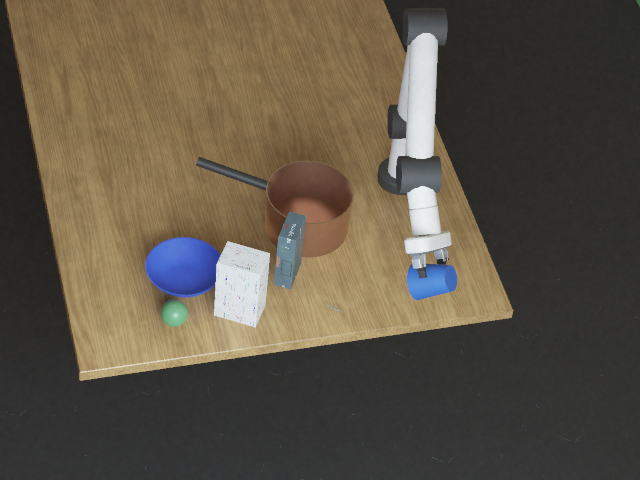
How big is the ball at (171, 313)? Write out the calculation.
Real size ≈ 5.8 cm
Endpoints: (160, 313), (187, 313)
Size in pixels = 187 - 160 = 27 px
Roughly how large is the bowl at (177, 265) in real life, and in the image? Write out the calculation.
Real size ≈ 15.6 cm
Endpoints: (146, 261), (215, 271)
Size in pixels = √((215 - 146)² + (271 - 261)²) = 70 px
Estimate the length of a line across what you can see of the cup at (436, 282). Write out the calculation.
Real size ≈ 10.4 cm
Endpoints: (407, 282), (456, 282)
Size in pixels = 456 - 407 = 49 px
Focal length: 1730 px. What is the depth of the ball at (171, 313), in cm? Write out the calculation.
Depth = focal length × real size / size in pixels = 1730 × 5.8 / 27 = 371.6 cm
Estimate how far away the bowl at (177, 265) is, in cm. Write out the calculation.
Depth = focal length × real size / size in pixels = 1730 × 15.6 / 70 = 385.5 cm
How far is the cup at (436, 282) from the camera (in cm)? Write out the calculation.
Depth = focal length × real size / size in pixels = 1730 × 10.4 / 49 = 367.2 cm
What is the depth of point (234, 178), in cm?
392.6
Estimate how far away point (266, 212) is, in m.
3.94
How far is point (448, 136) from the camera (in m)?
5.18
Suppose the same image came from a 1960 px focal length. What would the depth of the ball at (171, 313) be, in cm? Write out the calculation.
Depth = focal length × real size / size in pixels = 1960 × 5.8 / 27 = 421.0 cm
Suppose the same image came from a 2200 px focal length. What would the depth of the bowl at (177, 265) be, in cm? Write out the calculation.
Depth = focal length × real size / size in pixels = 2200 × 15.6 / 70 = 490.3 cm
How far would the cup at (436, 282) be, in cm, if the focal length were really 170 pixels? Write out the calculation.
Depth = focal length × real size / size in pixels = 170 × 10.4 / 49 = 36.1 cm
